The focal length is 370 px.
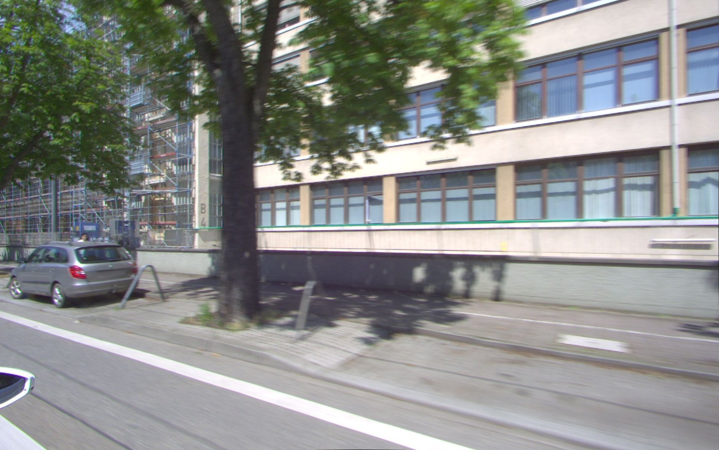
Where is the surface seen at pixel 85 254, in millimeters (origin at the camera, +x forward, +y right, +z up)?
(8867, -6605, -513)

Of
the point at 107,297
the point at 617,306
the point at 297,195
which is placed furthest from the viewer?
the point at 297,195

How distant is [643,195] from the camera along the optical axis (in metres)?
14.3

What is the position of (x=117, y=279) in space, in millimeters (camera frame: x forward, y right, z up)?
(9156, -6036, -1130)

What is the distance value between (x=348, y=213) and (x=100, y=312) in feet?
49.5

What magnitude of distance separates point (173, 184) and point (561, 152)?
22.6 metres

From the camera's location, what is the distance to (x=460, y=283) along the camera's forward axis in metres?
8.36

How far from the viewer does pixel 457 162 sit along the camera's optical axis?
57.7 ft

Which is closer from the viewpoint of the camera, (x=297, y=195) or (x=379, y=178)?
(x=379, y=178)

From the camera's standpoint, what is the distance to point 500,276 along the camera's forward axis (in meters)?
7.89

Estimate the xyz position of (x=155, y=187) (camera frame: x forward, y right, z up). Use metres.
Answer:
(25.83, -14.36, 2.97)

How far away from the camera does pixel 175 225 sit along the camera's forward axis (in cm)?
2437

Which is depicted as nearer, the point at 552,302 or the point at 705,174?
the point at 552,302

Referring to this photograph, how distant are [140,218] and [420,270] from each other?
24893 mm

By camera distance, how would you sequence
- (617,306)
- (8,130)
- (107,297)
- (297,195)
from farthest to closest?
1. (297,195)
2. (8,130)
3. (107,297)
4. (617,306)

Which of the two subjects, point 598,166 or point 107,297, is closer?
point 107,297

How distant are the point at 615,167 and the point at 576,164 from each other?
1350mm

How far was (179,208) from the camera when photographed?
79.3 ft

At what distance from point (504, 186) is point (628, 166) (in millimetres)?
4593

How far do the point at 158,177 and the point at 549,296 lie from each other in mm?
26196

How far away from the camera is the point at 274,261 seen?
37.5 feet

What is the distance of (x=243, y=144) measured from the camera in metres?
6.26

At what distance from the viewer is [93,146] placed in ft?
48.8
